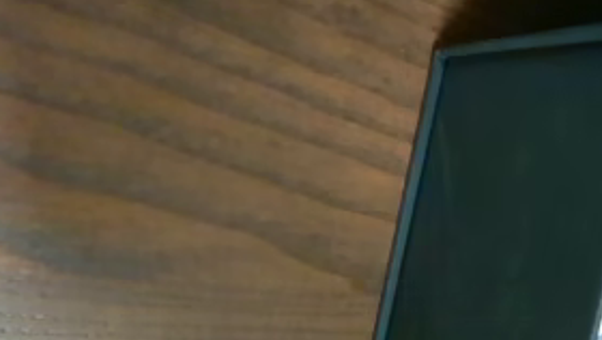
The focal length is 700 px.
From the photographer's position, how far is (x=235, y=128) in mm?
190

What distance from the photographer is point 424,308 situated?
0.199 metres

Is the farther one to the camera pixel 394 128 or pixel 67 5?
pixel 394 128

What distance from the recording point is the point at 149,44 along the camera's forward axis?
181mm

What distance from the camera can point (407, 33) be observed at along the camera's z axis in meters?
0.210

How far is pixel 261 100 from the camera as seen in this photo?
0.193 meters

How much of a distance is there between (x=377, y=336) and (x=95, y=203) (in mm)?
91

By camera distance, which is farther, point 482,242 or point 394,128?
point 394,128

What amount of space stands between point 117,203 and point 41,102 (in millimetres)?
28

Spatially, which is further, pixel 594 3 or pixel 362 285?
pixel 594 3

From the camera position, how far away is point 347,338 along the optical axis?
209 mm

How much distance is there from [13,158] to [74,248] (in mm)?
24

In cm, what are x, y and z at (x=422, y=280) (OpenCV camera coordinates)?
(3.6, 3.3, 20.3)

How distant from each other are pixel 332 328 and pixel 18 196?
9.1 centimetres

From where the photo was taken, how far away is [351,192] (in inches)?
8.10

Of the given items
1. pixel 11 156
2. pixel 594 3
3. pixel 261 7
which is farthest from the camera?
pixel 594 3

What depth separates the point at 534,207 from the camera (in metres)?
0.172

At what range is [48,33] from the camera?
0.562 ft

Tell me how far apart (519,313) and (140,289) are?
9.6 centimetres

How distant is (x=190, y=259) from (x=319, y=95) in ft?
0.187

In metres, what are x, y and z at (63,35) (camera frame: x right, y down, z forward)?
(-0.053, -0.030, 0.173)

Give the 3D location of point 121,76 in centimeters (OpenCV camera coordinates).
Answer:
(-4.2, -2.2, 17.8)

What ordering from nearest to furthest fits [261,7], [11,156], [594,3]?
[11,156], [261,7], [594,3]
